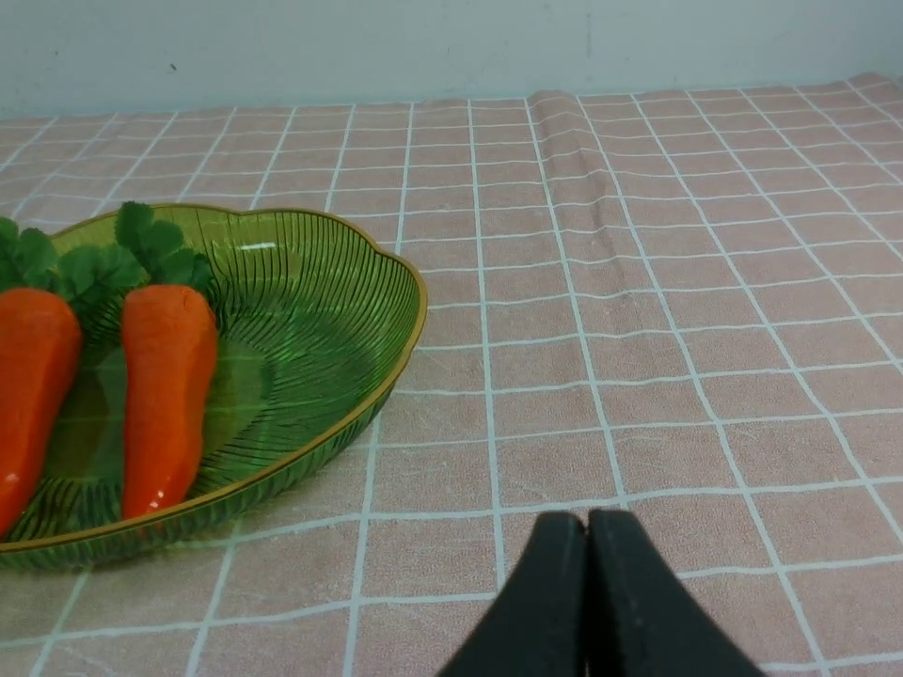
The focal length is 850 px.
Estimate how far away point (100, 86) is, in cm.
69.2
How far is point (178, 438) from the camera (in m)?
0.325
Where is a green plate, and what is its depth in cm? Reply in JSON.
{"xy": [320, 299], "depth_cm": 43.4}
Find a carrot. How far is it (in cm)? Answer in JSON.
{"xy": [169, 322], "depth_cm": 36.5}
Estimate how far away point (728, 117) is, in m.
0.695
